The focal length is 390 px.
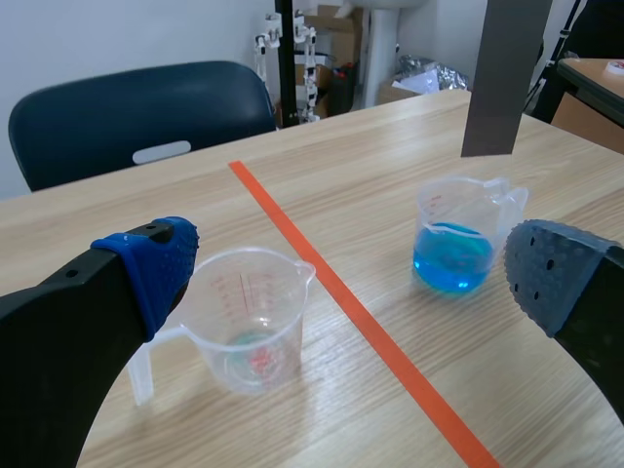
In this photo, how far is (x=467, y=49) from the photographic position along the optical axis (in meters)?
2.480

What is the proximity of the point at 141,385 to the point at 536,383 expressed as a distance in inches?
12.24

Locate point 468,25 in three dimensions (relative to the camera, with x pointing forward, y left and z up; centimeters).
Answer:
(240.2, -96.8, 136.3)

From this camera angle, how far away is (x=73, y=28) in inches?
54.43

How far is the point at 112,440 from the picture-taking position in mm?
274

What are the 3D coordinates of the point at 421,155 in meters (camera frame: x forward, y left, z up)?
(0.601, -0.167, 0.134)

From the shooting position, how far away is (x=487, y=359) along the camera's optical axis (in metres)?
0.328

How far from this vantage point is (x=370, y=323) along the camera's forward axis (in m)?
0.356

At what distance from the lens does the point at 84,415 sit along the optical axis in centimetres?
7.3

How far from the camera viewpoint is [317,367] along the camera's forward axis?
1.052 ft

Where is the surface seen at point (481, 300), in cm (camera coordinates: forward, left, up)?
(37.8, -16.4, -5.9)

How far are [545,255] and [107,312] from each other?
0.328 ft

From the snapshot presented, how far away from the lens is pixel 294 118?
220.2cm

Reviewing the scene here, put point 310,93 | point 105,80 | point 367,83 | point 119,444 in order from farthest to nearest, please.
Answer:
point 367,83 > point 310,93 > point 105,80 > point 119,444

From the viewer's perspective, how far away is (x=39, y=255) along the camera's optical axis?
0.417m

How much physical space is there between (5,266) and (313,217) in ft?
1.117

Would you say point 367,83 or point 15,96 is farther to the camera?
point 367,83

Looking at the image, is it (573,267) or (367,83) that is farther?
(367,83)

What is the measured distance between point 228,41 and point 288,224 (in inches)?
65.44

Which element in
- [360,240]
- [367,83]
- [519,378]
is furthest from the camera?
[367,83]

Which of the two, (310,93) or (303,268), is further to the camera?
(310,93)

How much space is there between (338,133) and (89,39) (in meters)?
1.311

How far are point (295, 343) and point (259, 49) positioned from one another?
5.948 feet
